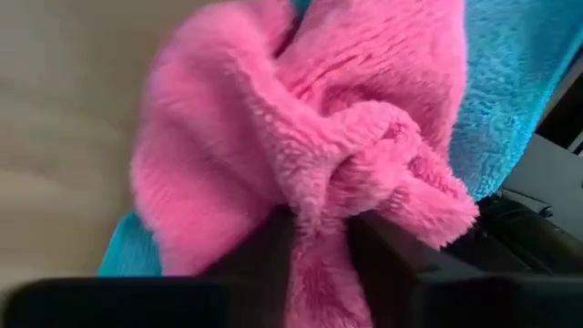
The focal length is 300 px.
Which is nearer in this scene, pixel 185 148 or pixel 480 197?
pixel 185 148

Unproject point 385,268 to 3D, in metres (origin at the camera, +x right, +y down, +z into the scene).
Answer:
(0.022, 0.026, 0.073)

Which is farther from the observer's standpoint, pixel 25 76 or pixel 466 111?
pixel 466 111

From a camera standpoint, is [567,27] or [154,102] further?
[567,27]

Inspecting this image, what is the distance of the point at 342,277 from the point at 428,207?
3.6 centimetres

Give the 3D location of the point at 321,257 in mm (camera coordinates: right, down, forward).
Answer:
(8, 30, 96)

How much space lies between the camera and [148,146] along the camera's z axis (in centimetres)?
9.6

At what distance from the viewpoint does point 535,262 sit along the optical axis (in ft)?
0.39

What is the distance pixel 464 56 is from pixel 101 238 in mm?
165

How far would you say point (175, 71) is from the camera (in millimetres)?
88

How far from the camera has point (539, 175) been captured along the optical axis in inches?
6.24

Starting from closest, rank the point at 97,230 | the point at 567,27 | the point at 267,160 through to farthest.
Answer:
the point at 267,160 → the point at 567,27 → the point at 97,230

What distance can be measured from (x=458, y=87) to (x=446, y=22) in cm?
2.1

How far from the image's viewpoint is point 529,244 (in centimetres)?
12.7

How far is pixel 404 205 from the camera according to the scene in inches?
3.48

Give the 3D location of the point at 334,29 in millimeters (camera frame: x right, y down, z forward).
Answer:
(11, -39, 86)

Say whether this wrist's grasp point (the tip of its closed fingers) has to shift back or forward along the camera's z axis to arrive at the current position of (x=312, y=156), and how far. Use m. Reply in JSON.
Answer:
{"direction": "back", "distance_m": 0.026}

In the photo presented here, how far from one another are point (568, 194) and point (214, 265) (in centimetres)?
21.0

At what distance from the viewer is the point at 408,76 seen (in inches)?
3.58

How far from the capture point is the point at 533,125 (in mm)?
121

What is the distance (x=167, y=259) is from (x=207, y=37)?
0.07 meters

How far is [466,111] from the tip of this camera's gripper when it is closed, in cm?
7.3

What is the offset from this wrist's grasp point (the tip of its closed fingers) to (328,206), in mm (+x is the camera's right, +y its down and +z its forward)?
(-1, -6, -19)

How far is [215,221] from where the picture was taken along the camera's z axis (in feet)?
0.32

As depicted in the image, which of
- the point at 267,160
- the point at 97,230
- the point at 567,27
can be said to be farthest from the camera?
the point at 97,230

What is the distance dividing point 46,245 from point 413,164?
0.513ft

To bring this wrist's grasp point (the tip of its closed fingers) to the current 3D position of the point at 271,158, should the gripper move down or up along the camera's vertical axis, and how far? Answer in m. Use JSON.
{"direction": "up", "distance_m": 0.020}
